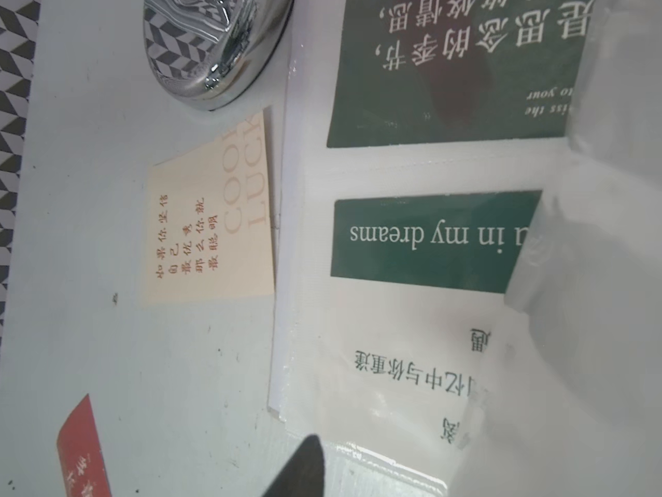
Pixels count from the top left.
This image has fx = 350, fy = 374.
Compare the depth of the spot at (293, 221) and the spot at (180, 484); which is closer to the camera? Reply in plain English.
Answer:
That's the spot at (293, 221).
Tell me how far into the scene the cream card @ (212, 228) sits, measured from the camera. Reply in plain English.
Answer:
I'd estimate 25.7 centimeters.
Given 10 centimeters, is the spot at (257, 130) nearer the camera than that? (Y/N)
Answer:
N.
How much is the distance from the cream card @ (212, 228) to the spot at (259, 78)? Reply in plain English.
Answer:
About 10.0 centimeters apart.
Depth estimate for the spot at (577, 157), please. Reply in plain English.
Answer:
11.5 centimeters from the camera.
Identify whichever of the spot at (115, 102) and the spot at (259, 78) lies farther from the camera. Reply in plain English.
Answer:
The spot at (115, 102), I'd say.
How far does the spot at (86, 68) lie from the point of view of this shot? Reply in plain English.
Answer:
Estimated at 43.1 centimeters.
Let me check the distance from the spot at (257, 130) to the spot at (180, 484). Reply in plain English.
Answer:
Roughly 24.3 centimeters in a straight line.
